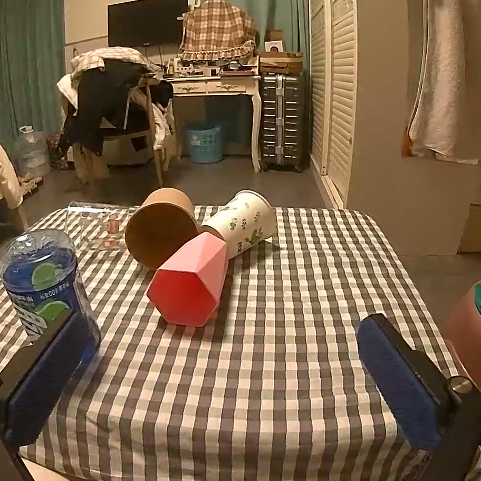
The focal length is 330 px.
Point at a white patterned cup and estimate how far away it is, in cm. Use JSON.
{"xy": [243, 221], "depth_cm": 38.3}
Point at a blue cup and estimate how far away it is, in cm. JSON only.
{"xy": [42, 282], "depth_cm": 21.7}
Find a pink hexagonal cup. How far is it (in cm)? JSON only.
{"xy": [190, 282], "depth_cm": 27.6}
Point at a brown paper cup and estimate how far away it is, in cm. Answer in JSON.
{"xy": [161, 229], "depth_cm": 40.6}
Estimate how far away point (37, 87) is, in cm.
281.2
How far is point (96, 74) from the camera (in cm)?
145.6
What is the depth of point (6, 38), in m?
2.582
